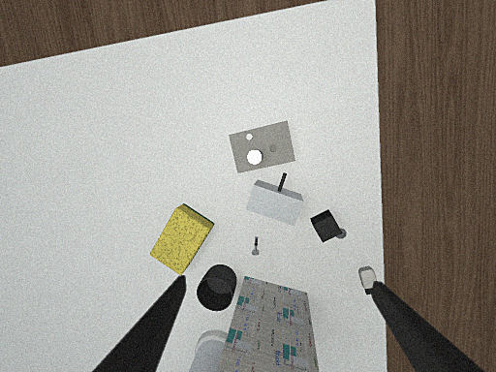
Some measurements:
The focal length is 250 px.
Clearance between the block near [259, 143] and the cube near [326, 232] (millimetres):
108
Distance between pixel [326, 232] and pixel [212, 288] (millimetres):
259
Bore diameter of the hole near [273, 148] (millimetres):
13
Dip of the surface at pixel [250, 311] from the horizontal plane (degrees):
90
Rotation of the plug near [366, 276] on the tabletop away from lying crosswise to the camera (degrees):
71
